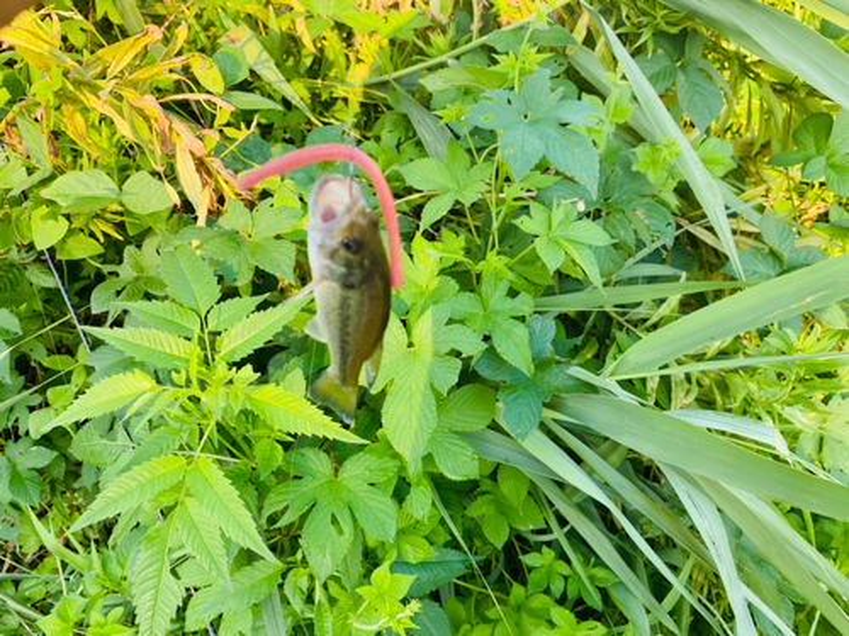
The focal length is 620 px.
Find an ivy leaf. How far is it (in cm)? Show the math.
Pixel: (540, 129)
Endpoints: (481, 95), (598, 165)
Size in pixels = sqrt((598 - 481)**2 + (165 - 95)**2) = 136 px
Physical size ~ 8.7 cm
Depth = focal length * physical size / size in pixels = 620 * 8.7 / 136 = 39.7 cm
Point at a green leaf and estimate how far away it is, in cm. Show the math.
Pixel: (688, 155)
Endpoints: (593, 12), (742, 277)
Size in pixels = sqrt((742 - 593)**2 + (277 - 12)**2) = 304 px
Physical size ~ 22.1 cm
Depth = focal length * physical size / size in pixels = 620 * 22.1 / 304 = 45.1 cm
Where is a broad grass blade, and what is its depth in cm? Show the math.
Pixel: (625, 295)
Endpoints: (535, 306), (744, 284)
Size in pixels = sqrt((744 - 535)**2 + (306 - 284)**2) = 210 px
Physical size ~ 16.3 cm
Depth = focal length * physical size / size in pixels = 620 * 16.3 / 210 = 48.1 cm
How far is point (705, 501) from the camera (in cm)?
44.5
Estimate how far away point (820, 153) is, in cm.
53.6
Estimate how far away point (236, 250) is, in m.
0.397
